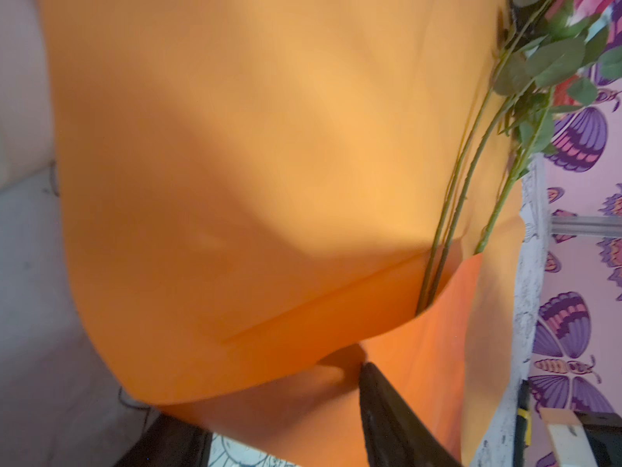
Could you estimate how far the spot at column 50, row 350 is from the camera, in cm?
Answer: about 6.3 centimeters
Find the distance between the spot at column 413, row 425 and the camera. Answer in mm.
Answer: about 68 millimeters
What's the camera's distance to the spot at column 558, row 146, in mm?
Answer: about 605 millimeters
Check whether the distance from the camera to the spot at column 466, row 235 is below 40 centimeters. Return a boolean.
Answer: true
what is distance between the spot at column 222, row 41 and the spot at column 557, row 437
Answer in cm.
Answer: about 31.4 centimeters
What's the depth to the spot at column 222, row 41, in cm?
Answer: about 8.4 centimeters
